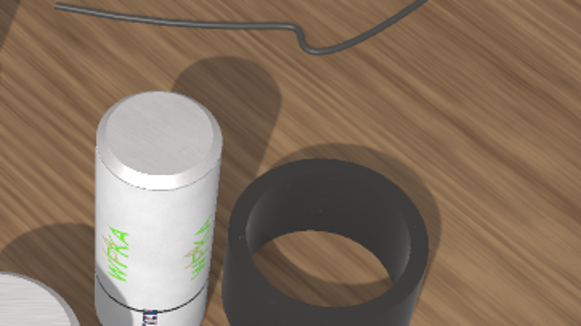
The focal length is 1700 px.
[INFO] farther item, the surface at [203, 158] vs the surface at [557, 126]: The surface at [557, 126]
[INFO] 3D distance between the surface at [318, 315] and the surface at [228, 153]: 14.1 centimeters
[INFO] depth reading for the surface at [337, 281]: 83.3 centimeters
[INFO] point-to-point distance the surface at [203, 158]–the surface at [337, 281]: 15.6 centimeters
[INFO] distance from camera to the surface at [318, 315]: 76.3 centimeters
